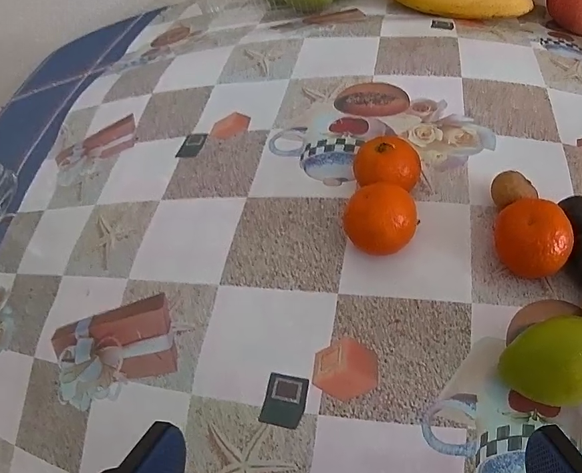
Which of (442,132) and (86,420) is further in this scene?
(442,132)

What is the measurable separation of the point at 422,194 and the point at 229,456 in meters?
0.18

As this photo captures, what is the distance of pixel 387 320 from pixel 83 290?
0.661 ft

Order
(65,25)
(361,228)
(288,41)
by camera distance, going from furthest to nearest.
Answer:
(65,25)
(288,41)
(361,228)

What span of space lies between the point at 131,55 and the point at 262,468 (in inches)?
18.62

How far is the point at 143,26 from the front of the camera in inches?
20.06

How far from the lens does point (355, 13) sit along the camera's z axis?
0.38 meters

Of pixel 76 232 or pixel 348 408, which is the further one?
pixel 76 232

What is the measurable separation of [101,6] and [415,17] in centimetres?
50.5

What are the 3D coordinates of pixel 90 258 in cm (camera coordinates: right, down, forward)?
(-14.4, 1.1, 27.0)

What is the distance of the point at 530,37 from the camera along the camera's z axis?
0.994 ft

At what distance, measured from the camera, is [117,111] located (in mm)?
366

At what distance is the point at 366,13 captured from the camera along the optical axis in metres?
0.37

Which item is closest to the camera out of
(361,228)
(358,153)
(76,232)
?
(361,228)

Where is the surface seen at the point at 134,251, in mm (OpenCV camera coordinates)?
(-105, 7, 261)

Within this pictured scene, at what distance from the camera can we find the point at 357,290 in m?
0.21

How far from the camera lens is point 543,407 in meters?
0.15

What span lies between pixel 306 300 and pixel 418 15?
31.6cm

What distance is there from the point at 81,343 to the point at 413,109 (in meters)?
0.27

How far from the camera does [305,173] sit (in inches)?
10.29

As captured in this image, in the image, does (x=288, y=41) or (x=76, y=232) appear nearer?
(x=76, y=232)

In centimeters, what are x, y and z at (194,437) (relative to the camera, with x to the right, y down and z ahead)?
(-5.1, 9.7, 18.2)

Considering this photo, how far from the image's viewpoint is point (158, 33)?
47.0 centimetres
